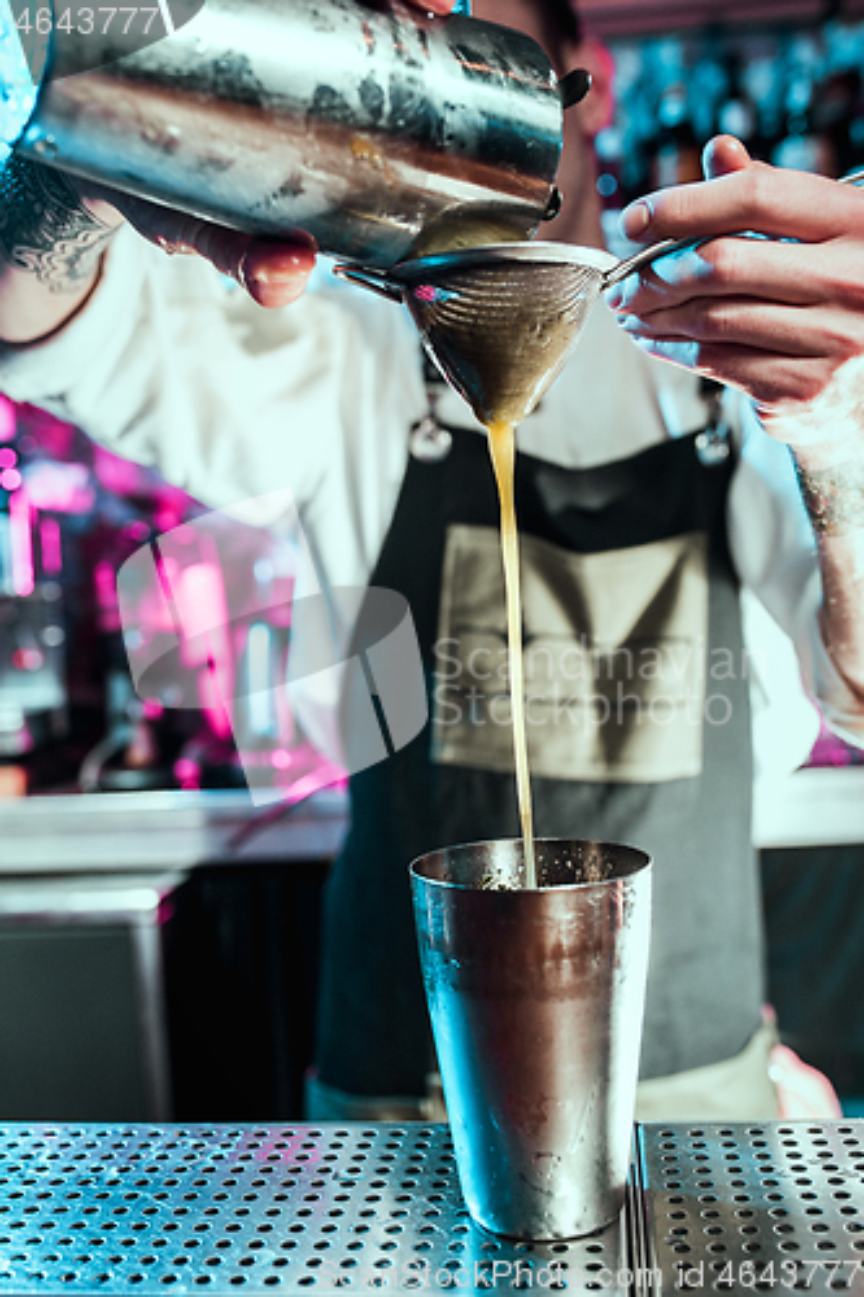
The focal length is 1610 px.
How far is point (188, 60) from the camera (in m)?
0.593
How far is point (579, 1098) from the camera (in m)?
0.586
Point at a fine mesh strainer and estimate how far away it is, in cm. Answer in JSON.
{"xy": [499, 315], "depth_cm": 68.0}
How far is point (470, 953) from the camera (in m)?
0.577
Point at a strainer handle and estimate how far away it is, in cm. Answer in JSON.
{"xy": [647, 258], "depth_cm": 68.2}
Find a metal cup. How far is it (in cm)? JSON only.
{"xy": [535, 1023], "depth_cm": 57.7}
